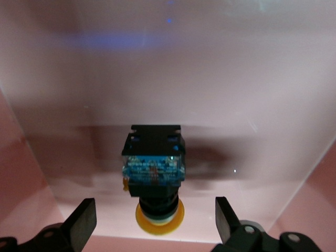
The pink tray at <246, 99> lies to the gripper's right.
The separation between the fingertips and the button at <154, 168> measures 6 cm.
